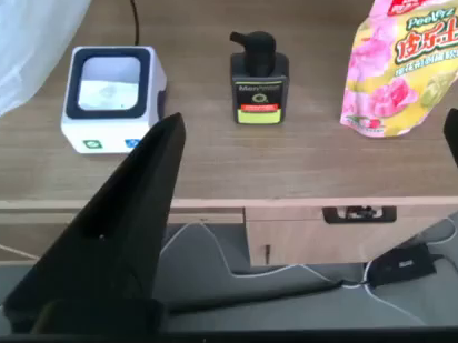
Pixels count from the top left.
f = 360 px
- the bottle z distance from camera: 38.2 cm
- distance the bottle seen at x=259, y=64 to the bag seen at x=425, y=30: 18.3 cm
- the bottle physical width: 6.2 cm
